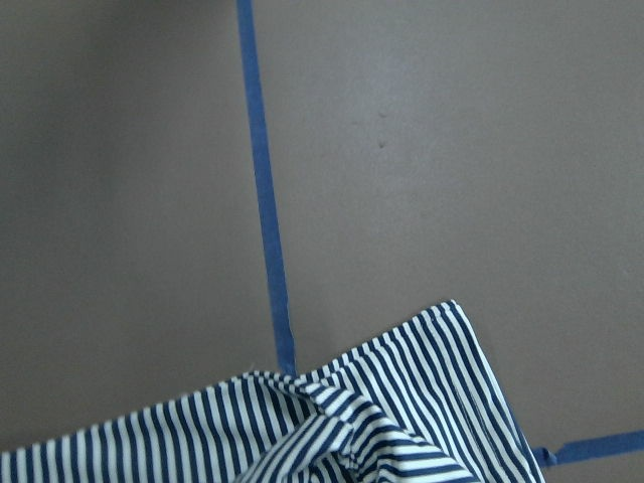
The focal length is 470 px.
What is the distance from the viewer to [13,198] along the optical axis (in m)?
0.253

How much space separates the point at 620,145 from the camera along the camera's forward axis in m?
0.304

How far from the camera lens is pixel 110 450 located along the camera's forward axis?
0.714 ft

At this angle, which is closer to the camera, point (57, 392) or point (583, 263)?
point (57, 392)

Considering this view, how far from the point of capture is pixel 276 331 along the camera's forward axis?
24.3 cm

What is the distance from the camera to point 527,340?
25.7 centimetres

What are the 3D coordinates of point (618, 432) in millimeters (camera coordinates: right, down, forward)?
(157, 103, 247)

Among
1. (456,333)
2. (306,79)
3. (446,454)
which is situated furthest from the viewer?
(306,79)

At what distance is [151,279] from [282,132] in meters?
0.115

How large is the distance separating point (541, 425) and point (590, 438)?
0.090 feet

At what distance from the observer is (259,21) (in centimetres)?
30.7

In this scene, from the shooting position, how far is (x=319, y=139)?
284 mm

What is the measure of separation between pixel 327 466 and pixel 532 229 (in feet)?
0.582

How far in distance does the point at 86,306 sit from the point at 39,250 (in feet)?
0.134

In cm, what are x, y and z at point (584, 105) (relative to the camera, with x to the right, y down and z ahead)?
(17.4, -9.0, 31.0)

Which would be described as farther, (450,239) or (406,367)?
(450,239)

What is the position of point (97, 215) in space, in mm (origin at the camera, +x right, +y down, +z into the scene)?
(-124, -13, 254)

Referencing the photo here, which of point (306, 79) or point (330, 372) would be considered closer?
point (330, 372)

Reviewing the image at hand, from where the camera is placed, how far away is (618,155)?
30.1 centimetres

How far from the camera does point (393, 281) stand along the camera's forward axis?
0.258 m

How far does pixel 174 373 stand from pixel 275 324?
55 mm

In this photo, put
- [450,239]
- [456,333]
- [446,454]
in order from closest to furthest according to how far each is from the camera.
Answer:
[446,454] < [456,333] < [450,239]

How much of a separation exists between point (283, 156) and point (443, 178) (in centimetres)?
9.8
